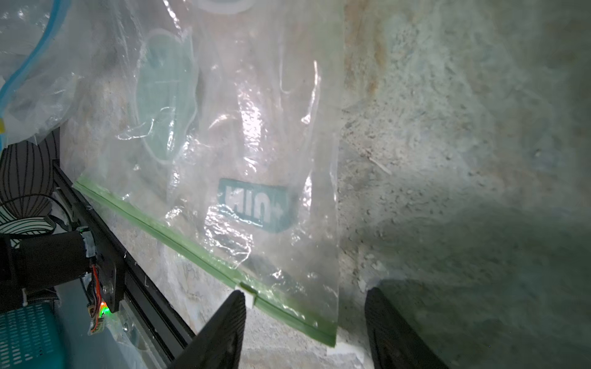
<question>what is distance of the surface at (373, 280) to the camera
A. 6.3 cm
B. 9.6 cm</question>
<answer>B</answer>
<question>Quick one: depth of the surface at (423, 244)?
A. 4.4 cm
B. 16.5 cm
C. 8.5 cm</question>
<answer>C</answer>
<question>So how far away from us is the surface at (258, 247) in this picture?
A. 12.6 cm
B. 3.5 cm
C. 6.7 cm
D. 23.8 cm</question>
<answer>A</answer>
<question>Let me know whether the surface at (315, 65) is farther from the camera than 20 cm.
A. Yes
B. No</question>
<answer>B</answer>
